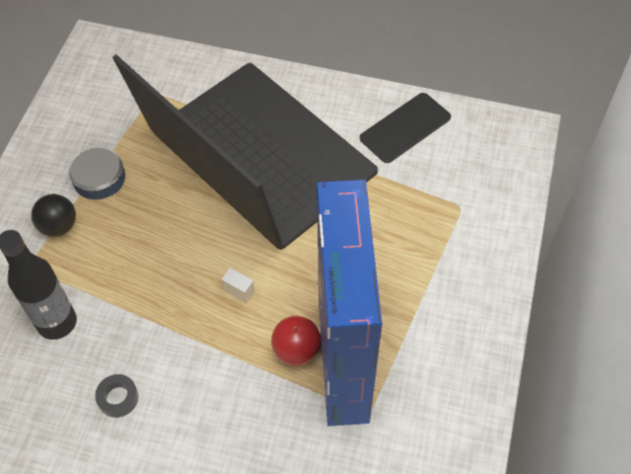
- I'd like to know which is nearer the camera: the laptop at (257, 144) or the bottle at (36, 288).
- It's the bottle.
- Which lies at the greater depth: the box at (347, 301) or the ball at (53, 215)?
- The ball lies farther out.
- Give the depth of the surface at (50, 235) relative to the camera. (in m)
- About 1.36 m from the camera.
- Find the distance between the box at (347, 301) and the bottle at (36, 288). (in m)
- About 0.45 m, straight-line.
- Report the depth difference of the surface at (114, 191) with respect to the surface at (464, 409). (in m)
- Roughly 0.19 m farther from the camera.
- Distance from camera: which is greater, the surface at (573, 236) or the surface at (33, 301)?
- It would be the surface at (573, 236).
